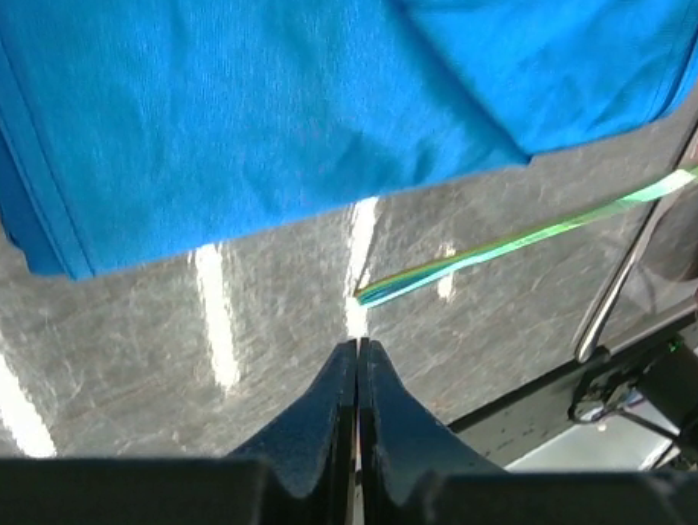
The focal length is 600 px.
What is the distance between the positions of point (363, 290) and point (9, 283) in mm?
138

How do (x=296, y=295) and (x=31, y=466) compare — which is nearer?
(x=31, y=466)

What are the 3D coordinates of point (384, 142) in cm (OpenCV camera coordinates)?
(1.1, -3.7, 18.7)

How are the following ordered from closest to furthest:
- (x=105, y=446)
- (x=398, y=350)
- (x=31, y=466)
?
(x=31, y=466) < (x=105, y=446) < (x=398, y=350)

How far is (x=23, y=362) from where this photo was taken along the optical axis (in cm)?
19.2

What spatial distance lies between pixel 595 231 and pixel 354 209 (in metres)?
0.18

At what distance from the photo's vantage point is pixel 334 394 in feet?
0.34

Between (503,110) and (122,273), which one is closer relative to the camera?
(122,273)

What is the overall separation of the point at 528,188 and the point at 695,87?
11.1 cm

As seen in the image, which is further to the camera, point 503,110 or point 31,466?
point 503,110

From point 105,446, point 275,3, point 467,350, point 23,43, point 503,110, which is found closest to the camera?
point 23,43

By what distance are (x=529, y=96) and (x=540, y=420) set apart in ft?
1.19

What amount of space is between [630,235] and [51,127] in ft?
1.14

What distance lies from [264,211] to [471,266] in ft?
0.48

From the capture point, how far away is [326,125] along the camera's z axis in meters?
0.17

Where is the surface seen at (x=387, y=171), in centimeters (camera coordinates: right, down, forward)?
(1.3, -3.0, 19.9)

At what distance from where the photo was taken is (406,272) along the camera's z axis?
0.27 m

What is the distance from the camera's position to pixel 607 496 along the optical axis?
0.105 ft

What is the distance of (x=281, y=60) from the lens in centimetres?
14.7

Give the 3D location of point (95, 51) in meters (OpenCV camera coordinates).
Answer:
(-0.050, -0.042, 0.120)

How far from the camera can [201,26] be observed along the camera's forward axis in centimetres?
13.0

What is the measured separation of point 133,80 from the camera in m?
0.13

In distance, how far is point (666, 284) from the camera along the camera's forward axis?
46.9cm
